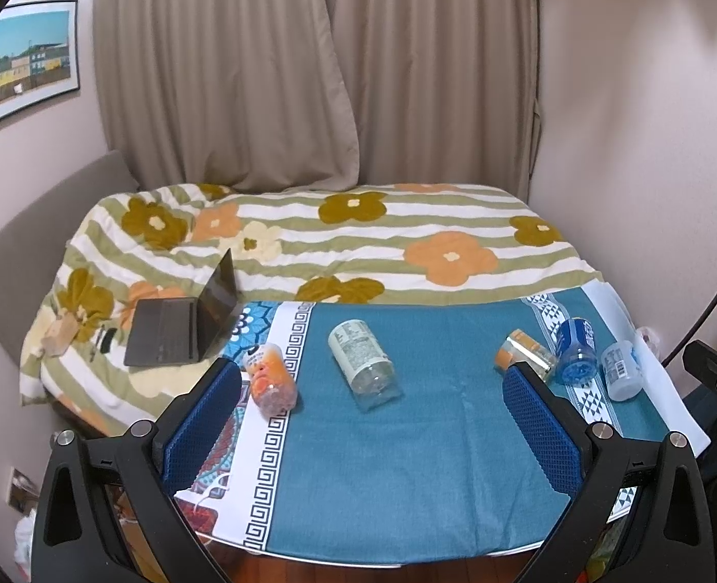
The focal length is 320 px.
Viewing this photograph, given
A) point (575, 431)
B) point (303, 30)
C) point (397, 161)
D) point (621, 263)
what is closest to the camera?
point (575, 431)

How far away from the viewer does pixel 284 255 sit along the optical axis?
1033 millimetres

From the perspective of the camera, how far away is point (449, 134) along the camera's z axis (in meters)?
1.39

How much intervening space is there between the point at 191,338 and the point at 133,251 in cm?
50.0

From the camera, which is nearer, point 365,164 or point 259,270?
point 259,270

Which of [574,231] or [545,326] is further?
[574,231]

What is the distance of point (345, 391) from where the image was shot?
0.42 meters

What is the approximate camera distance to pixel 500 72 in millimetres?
1150

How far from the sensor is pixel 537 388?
0.290ft

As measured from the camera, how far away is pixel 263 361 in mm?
393

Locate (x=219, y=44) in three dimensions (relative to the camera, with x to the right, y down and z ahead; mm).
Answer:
(-653, -1098, 1000)

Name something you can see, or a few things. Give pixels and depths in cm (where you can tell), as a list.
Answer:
- orange jar [270, 376]: 37.2 cm
- poster [17, 65]

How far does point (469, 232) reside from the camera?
105.8 cm

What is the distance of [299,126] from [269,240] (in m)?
0.58

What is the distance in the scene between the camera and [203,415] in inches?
3.24

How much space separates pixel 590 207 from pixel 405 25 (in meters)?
1.13

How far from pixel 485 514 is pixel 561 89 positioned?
1521mm

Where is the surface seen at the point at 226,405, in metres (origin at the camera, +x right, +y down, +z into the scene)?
(-0.046, 0.040, 0.098)
